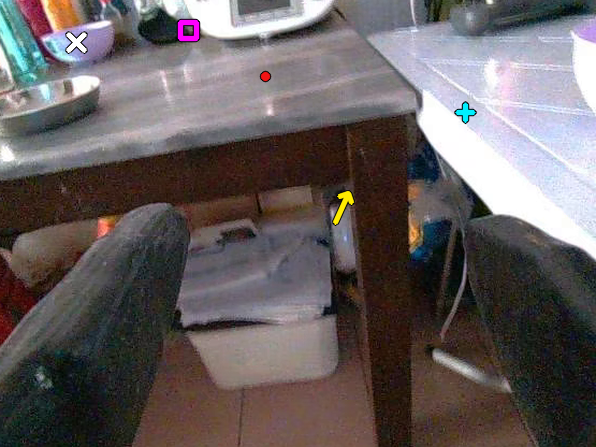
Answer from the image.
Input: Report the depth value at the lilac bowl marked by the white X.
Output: 83.3 centimeters.
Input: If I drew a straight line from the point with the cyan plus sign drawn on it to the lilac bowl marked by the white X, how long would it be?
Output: 78.8 centimeters.
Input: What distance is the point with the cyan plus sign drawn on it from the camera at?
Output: 36.4 centimeters.
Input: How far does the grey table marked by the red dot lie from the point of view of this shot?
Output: 55.5 centimeters.
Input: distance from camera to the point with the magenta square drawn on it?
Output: 94.7 centimeters.
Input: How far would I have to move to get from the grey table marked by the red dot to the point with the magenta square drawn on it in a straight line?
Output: 50.2 centimeters.
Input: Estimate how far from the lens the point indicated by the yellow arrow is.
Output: 51.0 centimeters.
